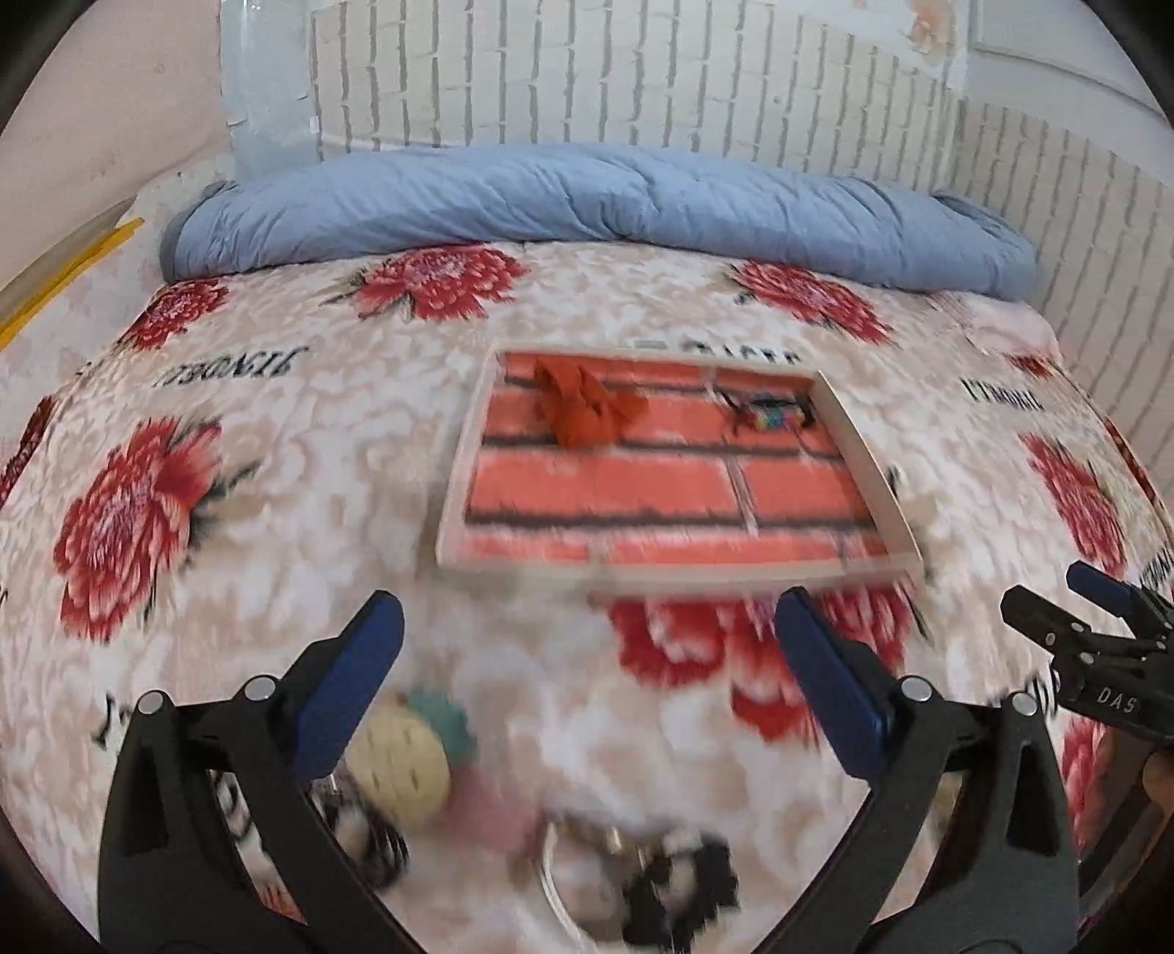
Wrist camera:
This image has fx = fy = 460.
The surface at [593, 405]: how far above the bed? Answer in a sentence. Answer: Its height is 2.9cm.
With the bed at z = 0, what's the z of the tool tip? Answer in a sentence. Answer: The tips are 13.3cm up.
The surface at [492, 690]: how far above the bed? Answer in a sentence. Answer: It's 0.0cm up.
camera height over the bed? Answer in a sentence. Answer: The camera is at 25.1cm.
